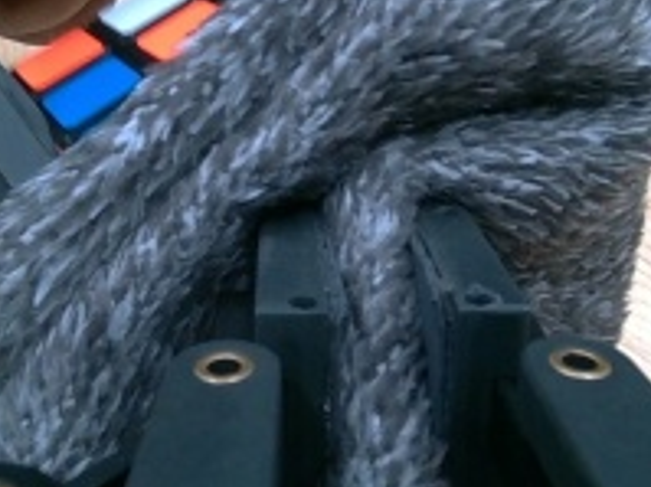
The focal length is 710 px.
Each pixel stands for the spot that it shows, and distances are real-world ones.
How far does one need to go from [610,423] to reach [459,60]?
0.045 m

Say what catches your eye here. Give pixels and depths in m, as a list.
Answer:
- grey fuzzy cloth (456, 53): 0.085 m

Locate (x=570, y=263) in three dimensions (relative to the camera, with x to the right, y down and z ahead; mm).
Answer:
(35, 3, 104)

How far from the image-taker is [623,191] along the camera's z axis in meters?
0.099

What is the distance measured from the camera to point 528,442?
0.222ft

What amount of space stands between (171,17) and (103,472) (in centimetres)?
8.2

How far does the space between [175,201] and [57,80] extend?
0.144 feet

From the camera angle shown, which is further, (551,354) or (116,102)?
(116,102)

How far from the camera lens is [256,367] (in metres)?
0.068

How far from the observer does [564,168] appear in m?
0.093

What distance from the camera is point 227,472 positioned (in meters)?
0.056

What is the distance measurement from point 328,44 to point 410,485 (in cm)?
5.1

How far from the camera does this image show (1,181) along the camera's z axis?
0.104 metres

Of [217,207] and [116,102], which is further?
[116,102]

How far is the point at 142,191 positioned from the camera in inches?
3.19

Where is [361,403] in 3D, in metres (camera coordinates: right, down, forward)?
(0.004, 0.018, 0.080)

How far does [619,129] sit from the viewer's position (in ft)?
0.313
